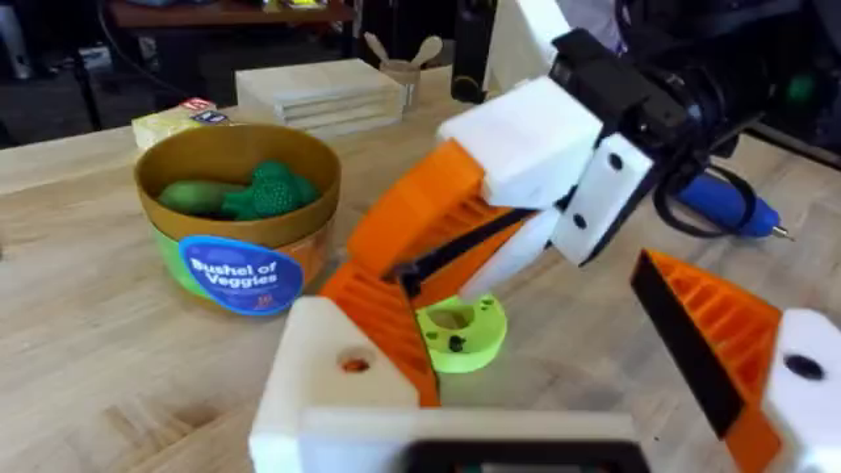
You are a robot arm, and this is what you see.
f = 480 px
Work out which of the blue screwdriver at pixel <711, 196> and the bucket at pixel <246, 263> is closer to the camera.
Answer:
bucket
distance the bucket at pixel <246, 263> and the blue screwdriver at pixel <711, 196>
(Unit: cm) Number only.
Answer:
52.5
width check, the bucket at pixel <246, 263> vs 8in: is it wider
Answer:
No.
